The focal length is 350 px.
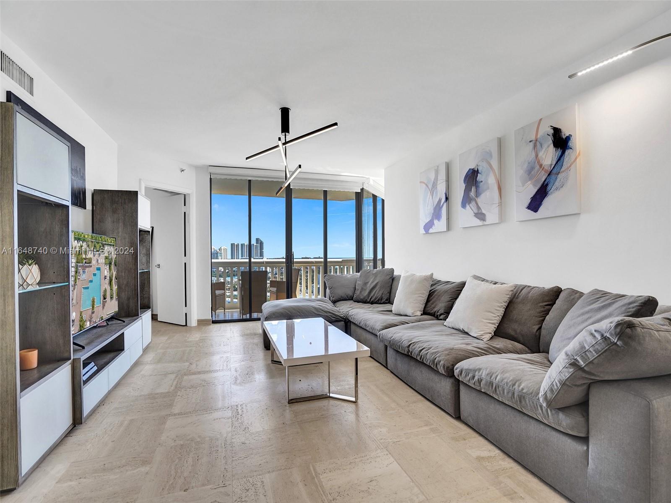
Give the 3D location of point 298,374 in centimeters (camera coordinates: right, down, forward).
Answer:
(-34, 115, 324)

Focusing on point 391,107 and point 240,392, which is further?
point 391,107

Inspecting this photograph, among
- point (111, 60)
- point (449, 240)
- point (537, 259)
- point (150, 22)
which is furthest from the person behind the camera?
point (449, 240)

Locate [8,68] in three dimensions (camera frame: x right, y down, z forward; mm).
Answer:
(-2047, -1145, 2168)

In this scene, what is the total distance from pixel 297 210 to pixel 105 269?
11.3ft

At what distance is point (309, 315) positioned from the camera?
4031 mm

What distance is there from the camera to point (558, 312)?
2.42 metres

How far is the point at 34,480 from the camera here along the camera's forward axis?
1.73 meters

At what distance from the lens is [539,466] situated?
169cm

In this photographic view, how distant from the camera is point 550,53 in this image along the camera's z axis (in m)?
2.40

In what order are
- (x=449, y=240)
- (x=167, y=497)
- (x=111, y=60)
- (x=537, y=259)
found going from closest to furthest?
(x=167, y=497)
(x=111, y=60)
(x=537, y=259)
(x=449, y=240)

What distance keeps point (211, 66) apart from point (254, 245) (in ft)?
12.1

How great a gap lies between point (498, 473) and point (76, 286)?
299cm

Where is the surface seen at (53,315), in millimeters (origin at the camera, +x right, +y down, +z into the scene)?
(-1753, 398, 2158)

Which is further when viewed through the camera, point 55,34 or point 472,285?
point 472,285

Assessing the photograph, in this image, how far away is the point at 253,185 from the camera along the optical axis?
19.6 feet

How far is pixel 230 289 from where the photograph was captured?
241 inches

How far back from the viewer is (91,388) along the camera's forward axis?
240 centimetres

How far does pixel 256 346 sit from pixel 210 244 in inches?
86.7

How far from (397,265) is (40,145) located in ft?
14.0

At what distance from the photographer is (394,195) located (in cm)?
535

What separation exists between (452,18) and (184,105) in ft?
7.83
